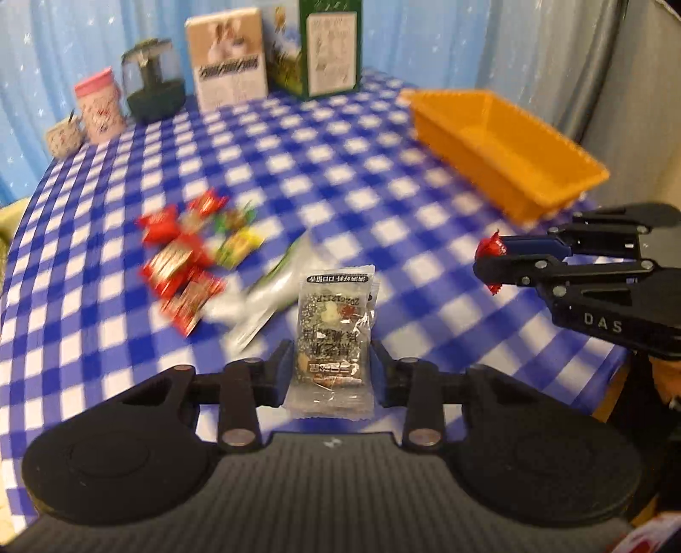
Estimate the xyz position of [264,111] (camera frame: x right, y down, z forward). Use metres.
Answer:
(-0.114, -0.267, 0.487)

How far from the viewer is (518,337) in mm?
230

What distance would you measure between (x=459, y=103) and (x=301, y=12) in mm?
293

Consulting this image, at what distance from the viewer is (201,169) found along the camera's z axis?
0.374 m

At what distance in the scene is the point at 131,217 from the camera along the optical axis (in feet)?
1.046

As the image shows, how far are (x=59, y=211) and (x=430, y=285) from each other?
1.615ft

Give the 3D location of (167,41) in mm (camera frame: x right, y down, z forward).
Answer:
(-306, -423, 422)

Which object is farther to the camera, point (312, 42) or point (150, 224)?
point (312, 42)

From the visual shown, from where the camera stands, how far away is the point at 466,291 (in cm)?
26.0

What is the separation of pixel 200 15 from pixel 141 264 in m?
0.748

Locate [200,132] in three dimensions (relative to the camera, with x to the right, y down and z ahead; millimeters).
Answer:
(-210, -219, 447)

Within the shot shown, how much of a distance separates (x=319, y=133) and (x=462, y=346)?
34.9 centimetres

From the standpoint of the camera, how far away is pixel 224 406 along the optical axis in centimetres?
7.1

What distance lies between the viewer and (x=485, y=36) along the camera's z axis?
2.435ft

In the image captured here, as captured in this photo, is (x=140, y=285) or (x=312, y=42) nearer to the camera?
(x=140, y=285)

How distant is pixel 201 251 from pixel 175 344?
84 millimetres

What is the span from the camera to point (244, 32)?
0.429 m

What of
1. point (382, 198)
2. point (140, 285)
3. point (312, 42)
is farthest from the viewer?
point (312, 42)

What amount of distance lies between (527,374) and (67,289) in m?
0.441

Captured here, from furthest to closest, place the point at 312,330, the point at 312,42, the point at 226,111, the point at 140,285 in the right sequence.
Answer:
1. the point at 226,111
2. the point at 312,42
3. the point at 140,285
4. the point at 312,330

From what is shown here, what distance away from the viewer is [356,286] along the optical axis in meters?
0.162

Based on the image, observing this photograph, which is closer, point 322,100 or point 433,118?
point 433,118

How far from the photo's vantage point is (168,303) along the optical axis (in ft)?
0.771
